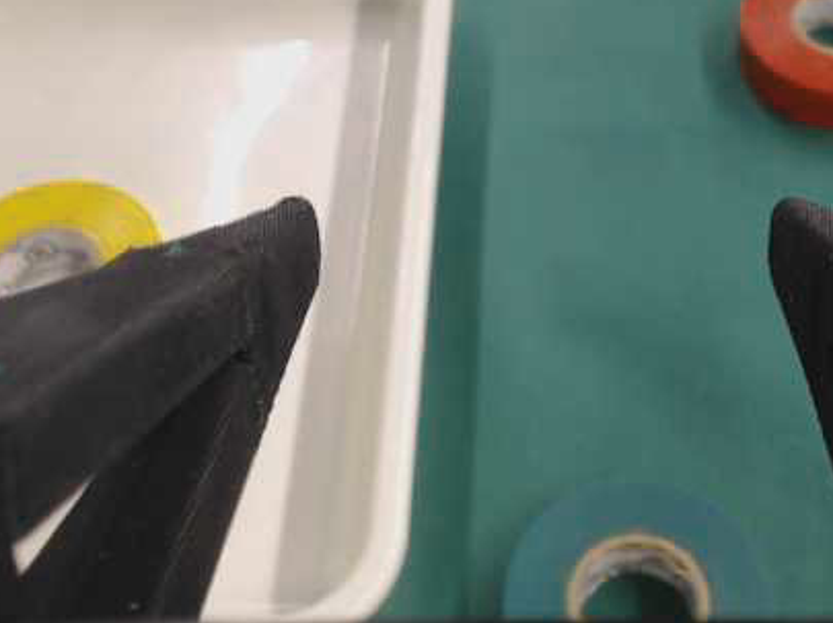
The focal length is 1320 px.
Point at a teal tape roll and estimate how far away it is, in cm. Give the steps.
Pixel: (609, 531)
Edges: (514, 553), (746, 551)
Size in pixels = √((746 - 514)² + (553 - 551)²) = 232 px
Physical size ≈ 6.3 cm
Distance = focal length · physical size / size in pixels = 1320 · 6.3 / 232 = 35.8 cm
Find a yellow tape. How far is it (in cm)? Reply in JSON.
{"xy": [46, 233], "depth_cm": 42.9}
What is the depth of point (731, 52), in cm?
50.2
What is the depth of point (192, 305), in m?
0.127
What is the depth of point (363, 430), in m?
0.396
